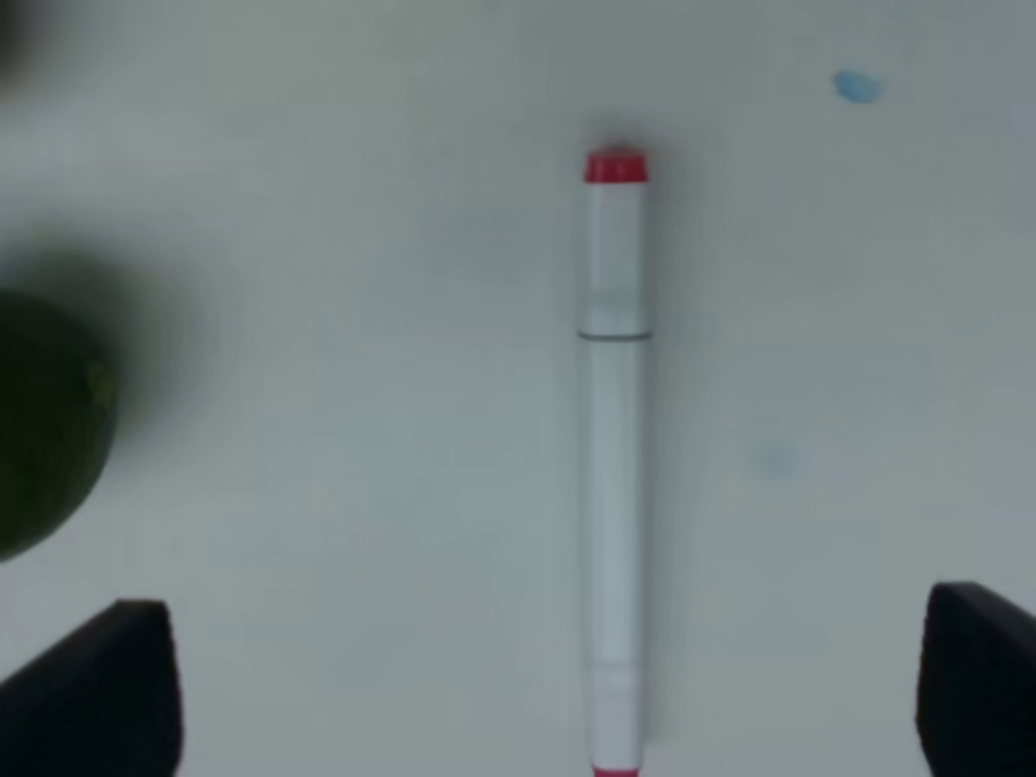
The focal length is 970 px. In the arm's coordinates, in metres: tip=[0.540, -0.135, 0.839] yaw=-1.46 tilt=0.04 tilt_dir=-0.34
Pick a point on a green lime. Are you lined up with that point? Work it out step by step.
Green lime: at (41, 421)
Where the gripper would land: (527, 365)
Offset right in the picture ≈ -0.093 m
Offset up in the picture ≈ 0.001 m
Picture right, in the arm's axes = (cos(yaw), sin(yaw)) = (cos(-1.46), sin(-1.46)) = (0.111, -0.994)
Picture up, in the arm's axes = (-sin(yaw), cos(yaw)) = (0.994, 0.111)
Move = offset right · picture right + offset up · picture up = -0.093 · (0.111, -0.994) + 0.001 · (0.994, 0.111) = (-0.009, 0.093) m
Goal = tip + move = (0.540, -0.135) + (-0.009, 0.093) = (0.531, -0.042) m
Length of the move = √((-0.009)² + 0.093²) = 0.093 m
Lined up (within 0.02 m)? 0.093 ≥ 0.02, so no
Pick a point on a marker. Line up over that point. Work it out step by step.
Marker: at (615, 454)
Where the gripper would land: (527, 365)
Offset right in the picture ≈ 0.019 m
Offset up in the picture ≈ -0.016 m
Picture right, in the arm's axes = (cos(yaw), sin(yaw)) = (cos(-1.46), sin(-1.46)) = (0.111, -0.994)
Picture up, in the arm's axes = (-sin(yaw), cos(yaw)) = (0.994, 0.111)
Move = offset right · picture right + offset up · picture up = 0.019 · (0.111, -0.994) + (-0.016) · (0.994, 0.111) = (-0.014, -0.021) m
Goal = tip + move = (0.540, -0.135) + (-0.014, -0.021) = (0.526, -0.156) m
Length of the move = √((-0.014)² + (-0.021)²) = 0.025 m
Lined up before moving (within 0.02 m)? 0.025 ≥ 0.02, so no
